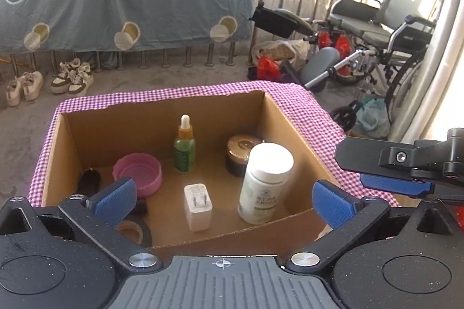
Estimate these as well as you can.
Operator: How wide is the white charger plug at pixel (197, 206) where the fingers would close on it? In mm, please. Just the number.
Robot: 33
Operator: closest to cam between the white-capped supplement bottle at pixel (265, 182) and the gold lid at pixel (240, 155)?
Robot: white-capped supplement bottle
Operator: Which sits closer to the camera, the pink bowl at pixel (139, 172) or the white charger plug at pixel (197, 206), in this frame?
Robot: white charger plug
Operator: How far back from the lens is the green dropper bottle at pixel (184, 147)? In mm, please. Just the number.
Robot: 364
